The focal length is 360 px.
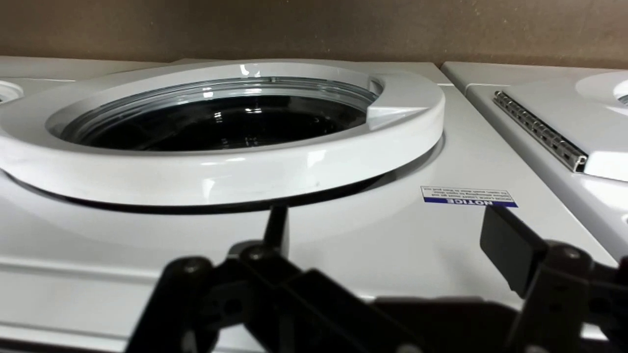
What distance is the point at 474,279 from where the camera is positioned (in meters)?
0.22

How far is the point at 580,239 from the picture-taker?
0.27 m

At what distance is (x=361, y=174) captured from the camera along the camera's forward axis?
30.6 centimetres

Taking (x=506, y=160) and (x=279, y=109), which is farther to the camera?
(x=279, y=109)

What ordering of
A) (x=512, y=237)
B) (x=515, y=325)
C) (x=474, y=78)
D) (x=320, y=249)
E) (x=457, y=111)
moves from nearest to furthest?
(x=515, y=325) < (x=512, y=237) < (x=320, y=249) < (x=457, y=111) < (x=474, y=78)

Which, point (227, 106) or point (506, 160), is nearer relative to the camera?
point (506, 160)

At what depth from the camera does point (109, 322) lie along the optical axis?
198 mm

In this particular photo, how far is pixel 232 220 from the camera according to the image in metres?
0.28

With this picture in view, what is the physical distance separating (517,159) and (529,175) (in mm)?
42

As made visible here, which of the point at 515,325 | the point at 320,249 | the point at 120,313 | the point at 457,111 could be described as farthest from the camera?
the point at 457,111

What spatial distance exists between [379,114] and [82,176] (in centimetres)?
26.6

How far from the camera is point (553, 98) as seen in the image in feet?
1.66

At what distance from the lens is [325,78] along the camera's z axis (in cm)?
55.8

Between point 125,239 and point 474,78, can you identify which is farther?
point 474,78

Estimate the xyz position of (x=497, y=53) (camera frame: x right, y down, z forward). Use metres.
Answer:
(0.478, -0.332, 0.958)

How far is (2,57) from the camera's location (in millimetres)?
1033

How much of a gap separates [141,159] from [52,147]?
8.1 centimetres

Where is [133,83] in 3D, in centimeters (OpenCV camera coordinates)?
(-26.4, -13.5, 51.6)

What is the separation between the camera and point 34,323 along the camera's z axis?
196 millimetres

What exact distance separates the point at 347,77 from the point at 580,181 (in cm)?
32.1

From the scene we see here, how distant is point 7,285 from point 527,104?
579 millimetres

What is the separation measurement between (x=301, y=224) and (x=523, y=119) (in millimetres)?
369

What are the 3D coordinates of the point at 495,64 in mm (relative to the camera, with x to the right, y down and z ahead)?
(459, -293, 930)
